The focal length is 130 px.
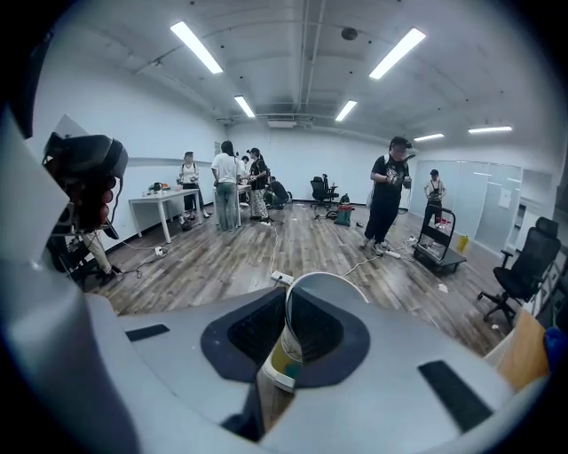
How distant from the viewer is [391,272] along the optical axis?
1343 mm

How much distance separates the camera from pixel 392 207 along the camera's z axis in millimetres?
1483

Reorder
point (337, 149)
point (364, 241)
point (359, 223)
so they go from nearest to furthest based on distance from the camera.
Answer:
point (364, 241) < point (359, 223) < point (337, 149)

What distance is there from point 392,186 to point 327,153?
3.90m

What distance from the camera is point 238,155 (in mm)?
4827

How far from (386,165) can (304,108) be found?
12.485ft

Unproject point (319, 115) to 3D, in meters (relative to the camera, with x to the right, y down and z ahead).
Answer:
(1.018, -3.366, 3.494)

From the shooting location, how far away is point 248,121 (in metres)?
4.36

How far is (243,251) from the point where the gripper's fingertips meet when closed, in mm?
1808

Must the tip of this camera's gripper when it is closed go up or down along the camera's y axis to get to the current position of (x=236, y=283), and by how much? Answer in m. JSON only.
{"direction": "down", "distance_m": 0.545}

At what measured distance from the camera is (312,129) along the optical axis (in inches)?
161.32

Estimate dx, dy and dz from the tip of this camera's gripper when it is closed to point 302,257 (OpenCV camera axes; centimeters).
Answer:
(20.9, 39.6, 159.1)

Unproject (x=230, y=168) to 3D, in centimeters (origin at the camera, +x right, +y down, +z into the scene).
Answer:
(-95.4, -93.3, 209.1)

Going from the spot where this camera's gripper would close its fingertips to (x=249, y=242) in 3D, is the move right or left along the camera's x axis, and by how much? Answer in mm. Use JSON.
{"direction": "left", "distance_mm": 561}

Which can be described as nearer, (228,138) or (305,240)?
(305,240)

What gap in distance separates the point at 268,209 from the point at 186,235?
2339 mm

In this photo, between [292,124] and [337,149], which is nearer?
[292,124]

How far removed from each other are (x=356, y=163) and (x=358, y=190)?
106.3 cm

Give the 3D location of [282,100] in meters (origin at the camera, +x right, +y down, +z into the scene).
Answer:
(-0.119, -3.735, 3.256)

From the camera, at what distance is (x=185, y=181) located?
103.20 inches

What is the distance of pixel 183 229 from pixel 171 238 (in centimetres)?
36.5

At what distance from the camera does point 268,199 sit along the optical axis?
399.7 cm

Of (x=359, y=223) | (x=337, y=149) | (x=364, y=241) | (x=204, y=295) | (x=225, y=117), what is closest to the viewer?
(x=204, y=295)

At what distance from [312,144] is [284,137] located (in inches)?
42.71

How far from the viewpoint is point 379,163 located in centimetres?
144.0

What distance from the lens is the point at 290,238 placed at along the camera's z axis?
7.345ft

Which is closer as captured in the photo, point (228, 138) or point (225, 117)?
point (225, 117)
